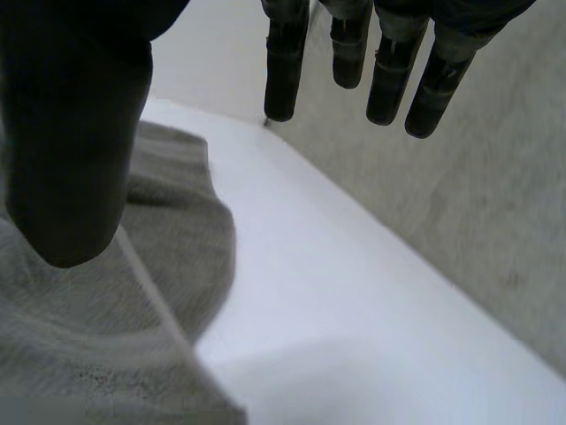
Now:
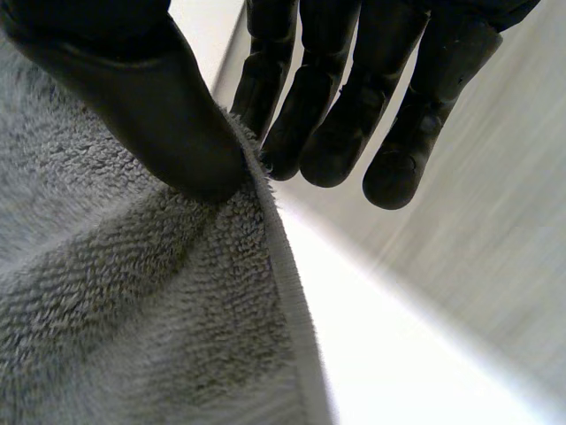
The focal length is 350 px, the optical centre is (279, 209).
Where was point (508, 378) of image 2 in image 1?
[507, 320]
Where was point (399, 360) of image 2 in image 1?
[408, 288]
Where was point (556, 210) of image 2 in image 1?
[557, 178]
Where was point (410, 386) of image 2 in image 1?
[413, 304]
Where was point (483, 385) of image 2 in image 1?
[481, 320]
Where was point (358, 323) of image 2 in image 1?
[380, 261]
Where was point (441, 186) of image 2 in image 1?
[463, 160]
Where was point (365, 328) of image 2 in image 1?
[385, 265]
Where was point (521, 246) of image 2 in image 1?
[525, 209]
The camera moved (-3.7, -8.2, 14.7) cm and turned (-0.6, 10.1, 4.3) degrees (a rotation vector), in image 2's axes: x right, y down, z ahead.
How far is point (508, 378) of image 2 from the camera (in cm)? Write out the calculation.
In image 1: (507, 320)
Lens distortion: small
Without the rotation = (507, 320) rotated by (0.6, -10.1, -4.3) degrees = (434, 292)
Shift in y = 292 − 378 = -86 px
Pixels from centre = 292 − 209 = 83 px
Depth = (focal length × move down − pixels from centre × move ahead) / shift = (350 × (-8.2) − 83 × 14.7) / (-86) = (-2870 − 1220.1) / (-86) = -4090.1 / (-86) = 47.6 cm
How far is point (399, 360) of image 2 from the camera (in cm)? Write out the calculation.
In image 1: (408, 288)
Lens distortion: small
Without the rotation = (408, 288) rotated by (0.6, -10.1, -4.3) degrees = (346, 273)
Shift in y = 273 − 360 = -87 px
Pixels from centre = 273 − 209 = 64 px
Depth = (focal length × move down − pixels from centre × move ahead) / shift = (350 × (-8.2) − 64 × 14.7) / (-87) = (-2870 − 940.8) / (-87) = -3810.8 / (-87) = 43.8 cm
